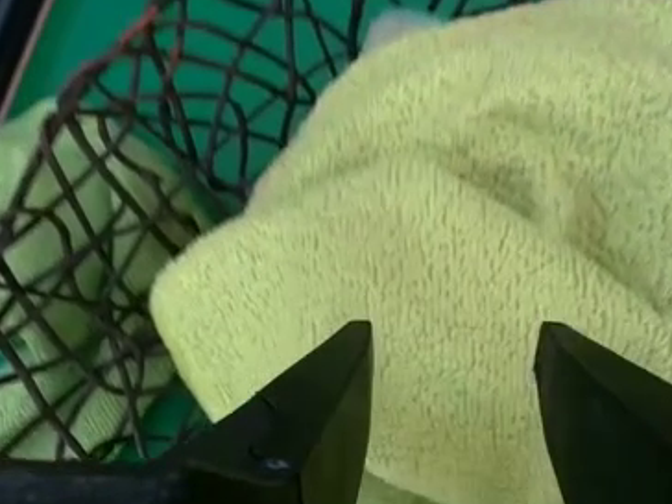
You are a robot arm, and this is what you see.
Going straight from the spot at [331, 178] to the light green towel at [565, 228] covers 69mm.
The range from the camera to the light green towel at [565, 228] is 150mm.
From the viewpoint of this photo, the spot at [32, 15] is 348mm away.
The spot at [56, 390] is at a depth of 221mm.
